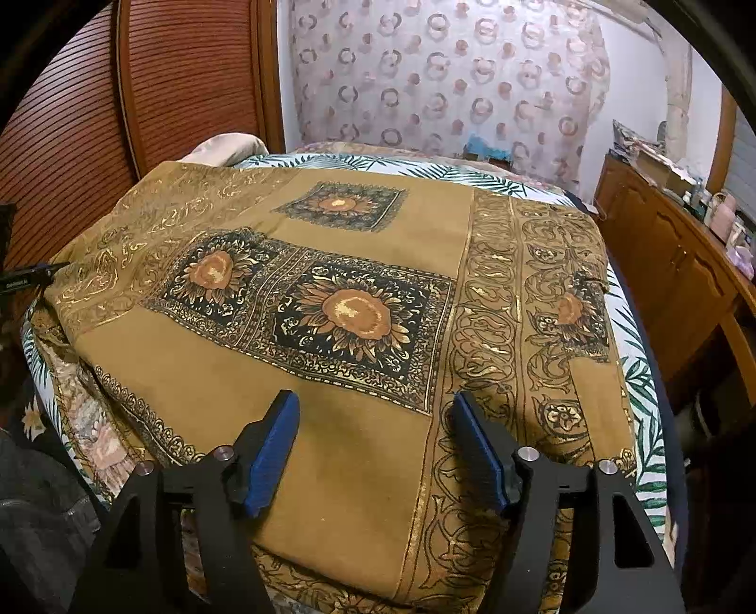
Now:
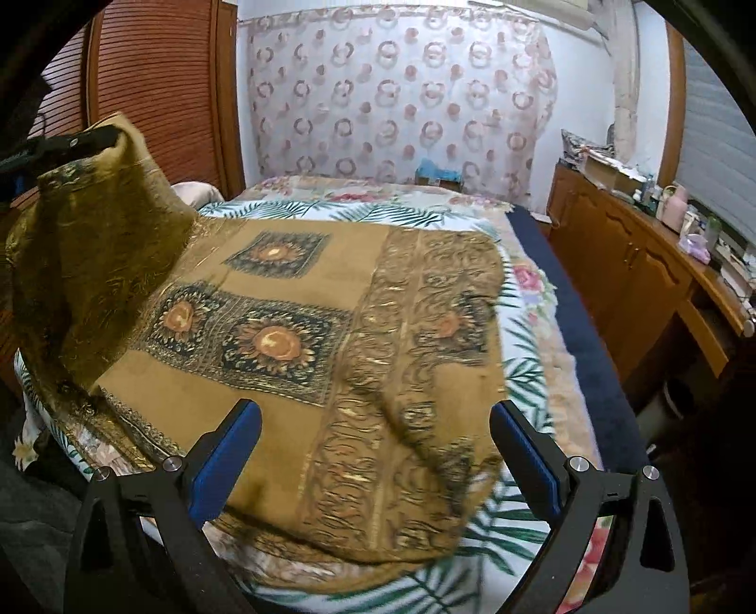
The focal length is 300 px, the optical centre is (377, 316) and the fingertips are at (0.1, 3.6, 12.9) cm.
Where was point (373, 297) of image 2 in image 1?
[474, 264]
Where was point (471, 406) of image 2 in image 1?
[616, 412]
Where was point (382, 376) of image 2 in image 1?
[504, 368]
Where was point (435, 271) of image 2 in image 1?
[539, 244]
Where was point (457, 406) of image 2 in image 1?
[605, 410]
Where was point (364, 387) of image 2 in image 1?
[483, 379]
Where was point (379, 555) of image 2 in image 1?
out of view
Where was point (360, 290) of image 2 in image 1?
[458, 254]
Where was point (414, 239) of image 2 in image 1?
[506, 206]
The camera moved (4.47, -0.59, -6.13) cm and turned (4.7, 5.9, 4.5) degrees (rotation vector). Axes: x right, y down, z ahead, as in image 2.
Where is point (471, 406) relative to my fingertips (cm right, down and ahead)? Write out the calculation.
Match in image 1: (616, 412)
Lens distortion: too large to triangulate
Depth ≈ 16.8 cm
Right of the camera ≈ 5.6 cm
Down from the camera ≈ 5.4 cm
Offset = (right, down, depth) - fingertips = (5.6, 5.4, 16.8) - (0.1, 3.6, 12.9) = (5.5, 1.8, 3.9) cm
Is that point where the fingertips would close? no
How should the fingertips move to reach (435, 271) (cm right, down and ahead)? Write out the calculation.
Match in image 1: (539, 244)
Lens distortion: too large to triangulate
Depth ≈ 28.6 cm
Right of the camera ≈ 5.7 cm
Down from the camera ≈ -4.4 cm
Offset = (right, down, depth) - fingertips = (5.7, -4.4, 28.6) - (0.1, 3.6, 12.9) = (5.6, -8.0, 15.7) cm
Is that point where the fingertips would close? no
